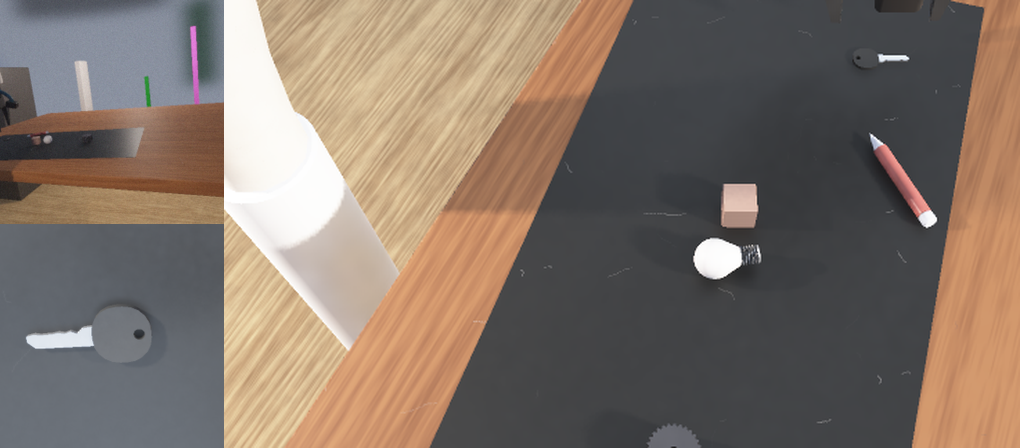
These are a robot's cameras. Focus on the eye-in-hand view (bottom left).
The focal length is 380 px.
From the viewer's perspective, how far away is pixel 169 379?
14.3 cm

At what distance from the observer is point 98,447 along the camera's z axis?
0.519 ft

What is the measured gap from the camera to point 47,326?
140mm

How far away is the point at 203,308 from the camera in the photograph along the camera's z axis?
0.132 metres

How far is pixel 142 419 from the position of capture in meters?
0.151

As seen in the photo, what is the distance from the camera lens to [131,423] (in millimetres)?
152

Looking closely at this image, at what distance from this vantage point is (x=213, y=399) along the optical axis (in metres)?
0.145

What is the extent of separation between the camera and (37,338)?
13.9 centimetres

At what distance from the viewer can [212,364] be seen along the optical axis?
0.140 metres
